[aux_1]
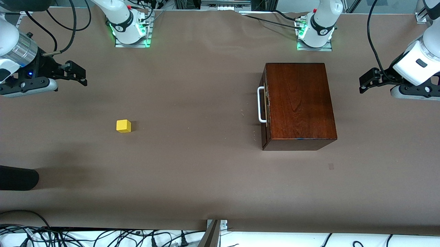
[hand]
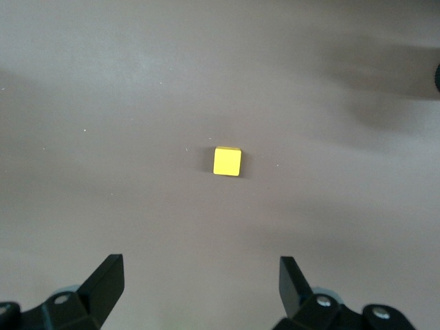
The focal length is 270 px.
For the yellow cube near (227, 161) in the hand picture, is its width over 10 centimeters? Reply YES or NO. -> NO
